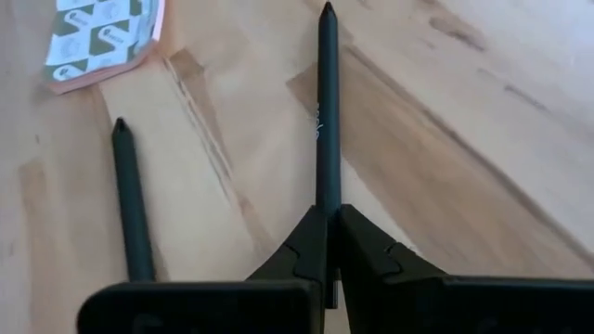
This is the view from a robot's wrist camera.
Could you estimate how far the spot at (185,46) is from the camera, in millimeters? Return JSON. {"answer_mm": 159}
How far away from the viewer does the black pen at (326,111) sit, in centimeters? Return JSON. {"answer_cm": 11.9}
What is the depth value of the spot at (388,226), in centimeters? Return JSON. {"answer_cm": 10.9}
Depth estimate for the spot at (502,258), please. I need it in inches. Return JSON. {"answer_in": 3.9}
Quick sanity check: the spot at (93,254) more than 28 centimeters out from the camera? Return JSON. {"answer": false}
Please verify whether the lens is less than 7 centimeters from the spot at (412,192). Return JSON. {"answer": false}
